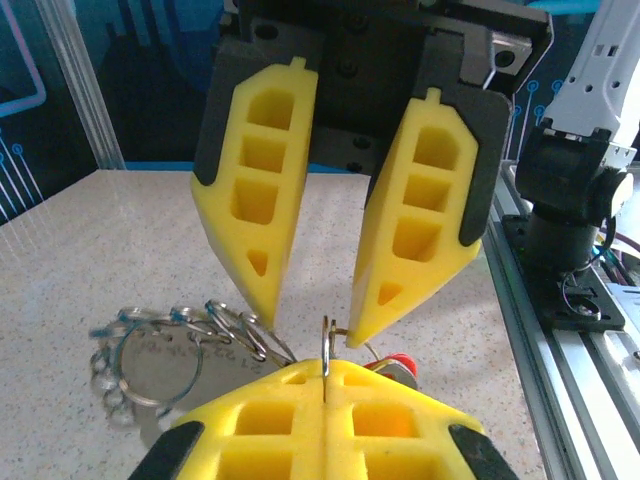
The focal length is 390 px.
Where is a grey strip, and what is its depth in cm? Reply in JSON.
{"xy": [61, 24], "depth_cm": 67.7}
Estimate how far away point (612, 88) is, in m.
0.311
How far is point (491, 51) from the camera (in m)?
0.106
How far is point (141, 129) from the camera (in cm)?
78.8
